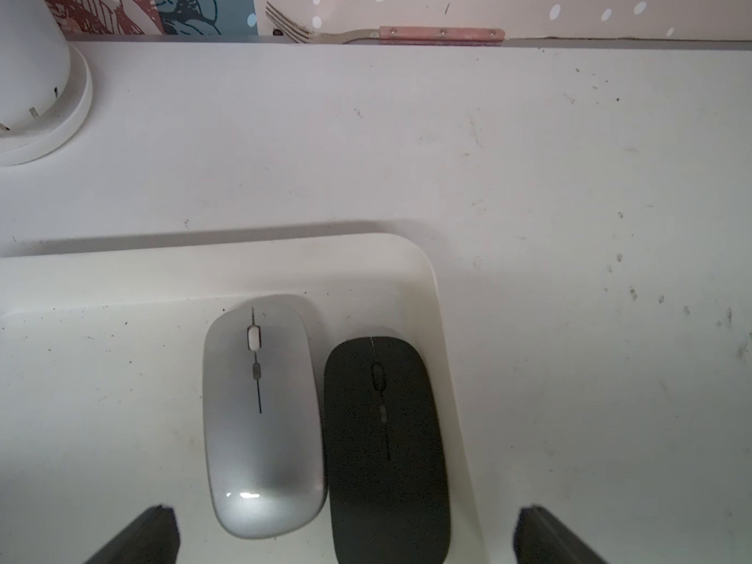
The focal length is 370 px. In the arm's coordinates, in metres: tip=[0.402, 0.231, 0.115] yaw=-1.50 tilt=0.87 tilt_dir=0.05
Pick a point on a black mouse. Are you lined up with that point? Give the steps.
Black mouse: at (383, 462)
Where the gripper would land if lowered straight down: (338, 508)
Gap right in the image: about 0.021 m
Gap up in the image: about 0.020 m
Image right, in the arm's axes = (cos(yaw), sin(yaw)) = (cos(-1.50), sin(-1.50)) = (0.071, -0.997)
Image up, in the arm's axes = (-sin(yaw), cos(yaw)) = (0.997, 0.071)
Move = gap right * image right + gap up * image up = 0.021 * (0.071, -0.997) + 0.020 * (0.997, 0.071) = (0.021, -0.020) m
New position = tip + move = (0.402, 0.231) + (0.021, -0.020) = (0.423, 0.211) m
Length of the move = sqrt(0.021^2 + (-0.020)^2) = 0.029 m
Lined up (within 0.02 m)? 0.029 >= 0.02, so no
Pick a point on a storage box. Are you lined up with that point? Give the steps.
Storage box: at (168, 258)
Where the gripper would land if lowered straight down: (338, 508)
Gap right in the image: about -0.095 m
Gap up in the image: about 0.115 m
Image right, in the arm's axes = (cos(yaw), sin(yaw)) = (cos(-1.50), sin(-1.50)) = (0.071, -0.997)
Image up, in the arm's axes = (-sin(yaw), cos(yaw)) = (0.997, 0.071)
Move = gap right * image right + gap up * image up = -0.095 * (0.071, -0.997) + 0.115 * (0.997, 0.071) = (0.108, 0.103) m
New position = tip + move = (0.402, 0.231) + (0.108, 0.103) = (0.510, 0.334) m
Length of the move = sqrt(0.108^2 + 0.103^2) = 0.149 m
Lined up (within 0.02 m)? 0.149 >= 0.02, so no
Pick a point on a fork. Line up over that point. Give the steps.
Fork: at (383, 34)
Where the gripper would land if lowered straight down: (338, 508)
Gap right in the image: about 0.038 m
Gap up in the image: about 0.372 m
Image right, in the arm's axes = (cos(yaw), sin(yaw)) = (cos(-1.50), sin(-1.50)) = (0.071, -0.997)
Image up, in the arm's axes = (-sin(yaw), cos(yaw)) = (0.997, 0.071)
Move = gap right * image right + gap up * image up = 0.038 * (0.071, -0.997) + 0.372 * (0.997, 0.071) = (0.374, -0.011) m
New position = tip + move = (0.402, 0.231) + (0.374, -0.011) = (0.776, 0.220) m
Length of the move = sqrt(0.374^2 + (-0.011)^2) = 0.374 m
Lined up already (within 0.02 m)? 0.374 >= 0.02, so no
